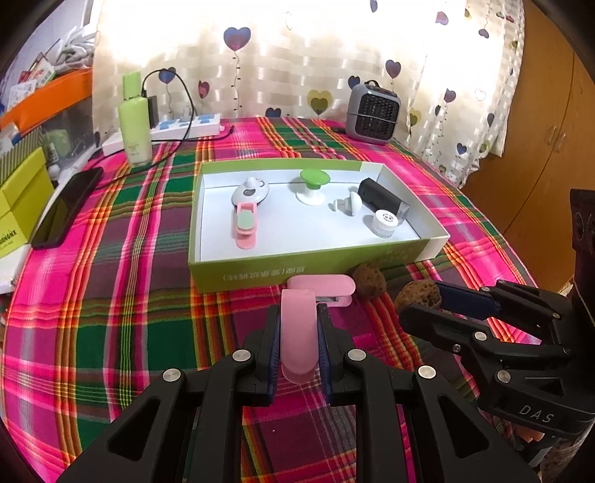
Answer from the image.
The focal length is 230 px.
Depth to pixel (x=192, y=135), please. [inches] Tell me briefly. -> Depth: 13.9 in.
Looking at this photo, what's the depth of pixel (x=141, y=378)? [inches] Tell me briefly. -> I'd estimate 4.3 in.
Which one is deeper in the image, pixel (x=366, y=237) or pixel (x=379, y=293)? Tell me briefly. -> My answer is pixel (x=366, y=237).
